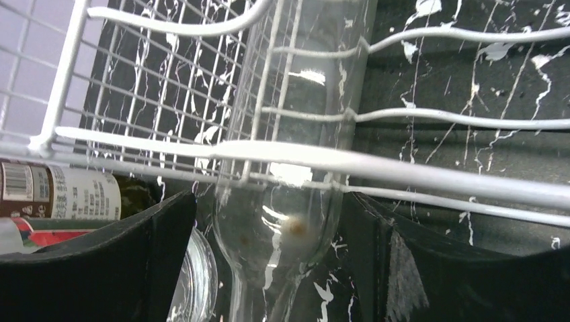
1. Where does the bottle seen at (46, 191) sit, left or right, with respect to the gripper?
Should be left.
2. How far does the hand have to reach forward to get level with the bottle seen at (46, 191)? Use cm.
2.8 cm forward.
